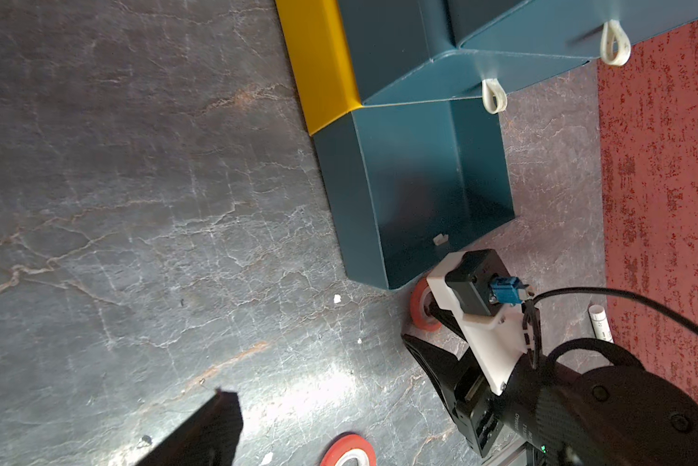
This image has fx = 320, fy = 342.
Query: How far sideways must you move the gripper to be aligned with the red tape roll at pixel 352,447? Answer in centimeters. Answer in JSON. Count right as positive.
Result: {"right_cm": -3.2}
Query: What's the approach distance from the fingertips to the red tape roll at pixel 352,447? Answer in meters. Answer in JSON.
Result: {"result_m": 0.094}
